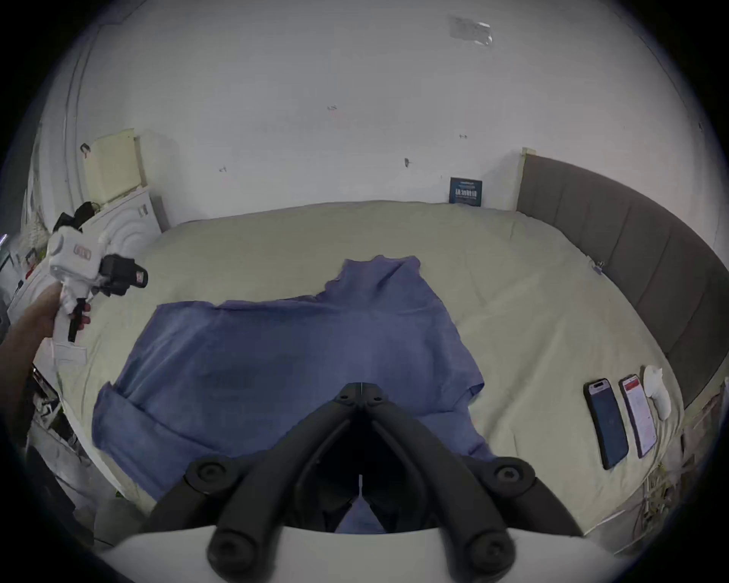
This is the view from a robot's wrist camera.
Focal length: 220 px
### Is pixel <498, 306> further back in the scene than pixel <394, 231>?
No

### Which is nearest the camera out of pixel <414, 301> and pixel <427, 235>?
Pixel <414, 301>

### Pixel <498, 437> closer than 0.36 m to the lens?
Yes

